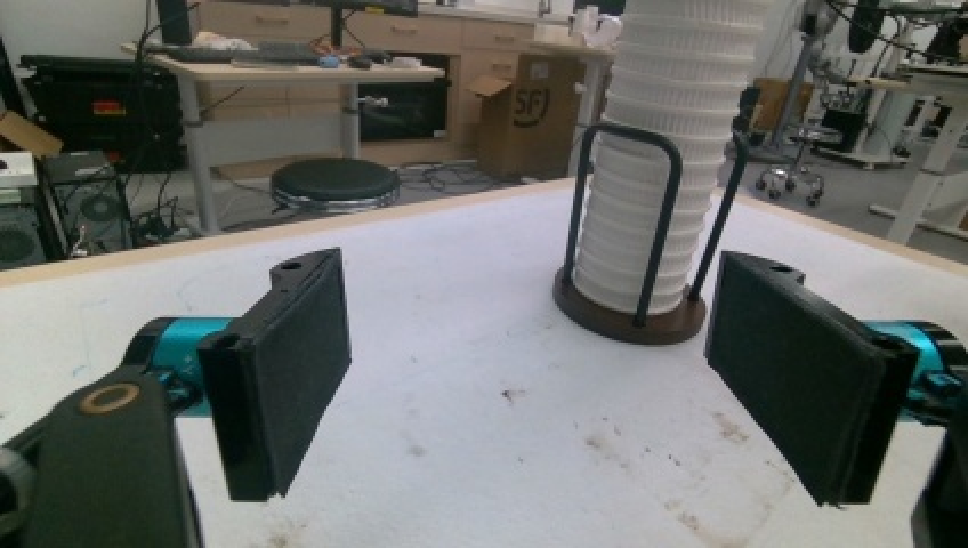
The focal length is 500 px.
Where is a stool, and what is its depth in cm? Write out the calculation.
Position in the image: (334, 186)
Opposite edges: (272, 184), (398, 184)
Size in pixels = 398 - 272 = 126 px
Actual size ≈ 29.3 cm
Distance = focal length · actual size / size in pixels = 500 · 29.3 / 126 = 116.3 cm
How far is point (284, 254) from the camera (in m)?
0.382
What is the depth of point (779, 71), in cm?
389.3
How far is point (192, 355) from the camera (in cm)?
7.7
